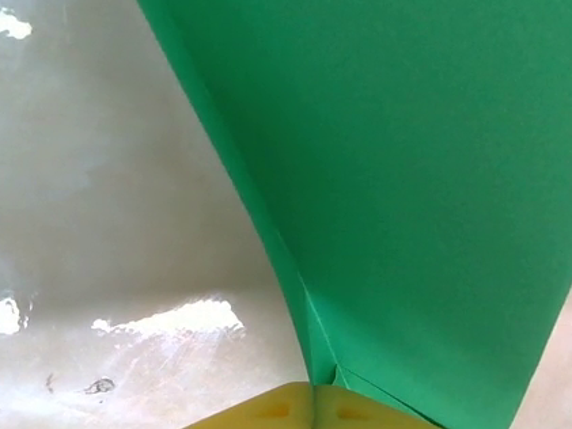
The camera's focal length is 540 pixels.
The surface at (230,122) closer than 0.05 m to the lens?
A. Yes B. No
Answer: B
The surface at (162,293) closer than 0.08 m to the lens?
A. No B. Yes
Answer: A
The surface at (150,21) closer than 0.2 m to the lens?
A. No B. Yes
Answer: B
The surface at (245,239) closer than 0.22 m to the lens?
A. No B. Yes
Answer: B
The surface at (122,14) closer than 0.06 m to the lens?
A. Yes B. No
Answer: B
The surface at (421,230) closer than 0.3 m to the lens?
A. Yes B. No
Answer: A
